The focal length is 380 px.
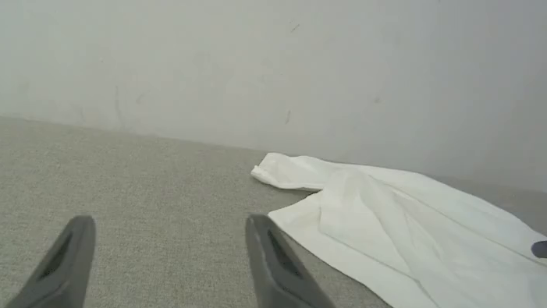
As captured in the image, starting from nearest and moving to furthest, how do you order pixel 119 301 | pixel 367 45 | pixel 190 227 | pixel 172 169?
pixel 119 301, pixel 190 227, pixel 172 169, pixel 367 45

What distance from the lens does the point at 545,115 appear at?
0.711 meters

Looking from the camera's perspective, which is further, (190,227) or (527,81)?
(527,81)

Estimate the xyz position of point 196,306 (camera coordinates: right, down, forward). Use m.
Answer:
(-0.046, 0.092, 0.222)

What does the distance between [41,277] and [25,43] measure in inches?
21.64

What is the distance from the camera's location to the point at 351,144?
0.673m

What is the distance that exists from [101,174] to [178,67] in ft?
0.898

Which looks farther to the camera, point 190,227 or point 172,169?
point 172,169

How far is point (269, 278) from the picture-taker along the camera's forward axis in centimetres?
8.4

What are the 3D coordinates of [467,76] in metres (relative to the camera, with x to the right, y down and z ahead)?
(0.281, -0.113, 0.648)

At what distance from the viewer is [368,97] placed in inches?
25.01

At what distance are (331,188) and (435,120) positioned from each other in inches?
14.70

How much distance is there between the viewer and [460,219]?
1.168 ft

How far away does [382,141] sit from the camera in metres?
0.681

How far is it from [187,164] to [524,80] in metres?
0.558

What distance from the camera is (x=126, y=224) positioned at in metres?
0.267

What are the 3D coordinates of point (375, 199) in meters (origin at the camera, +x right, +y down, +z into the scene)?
(0.085, 0.040, 0.358)

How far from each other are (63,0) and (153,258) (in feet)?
1.353

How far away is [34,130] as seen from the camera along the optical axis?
0.375 meters

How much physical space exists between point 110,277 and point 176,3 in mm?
402

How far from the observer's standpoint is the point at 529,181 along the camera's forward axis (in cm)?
77.9

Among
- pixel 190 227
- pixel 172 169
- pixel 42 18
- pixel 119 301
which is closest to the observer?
pixel 119 301

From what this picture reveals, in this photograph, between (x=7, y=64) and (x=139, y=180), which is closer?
(x=139, y=180)
